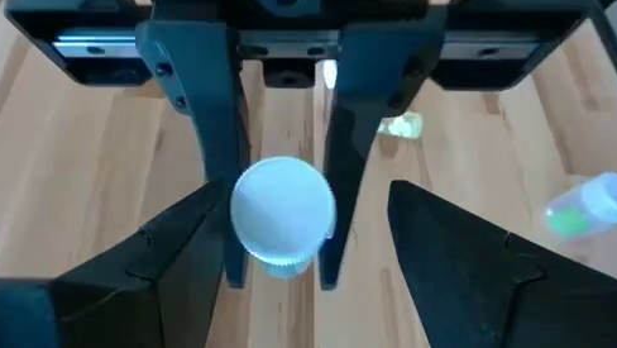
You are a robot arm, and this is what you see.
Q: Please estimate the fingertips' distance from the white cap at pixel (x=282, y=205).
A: 11 mm
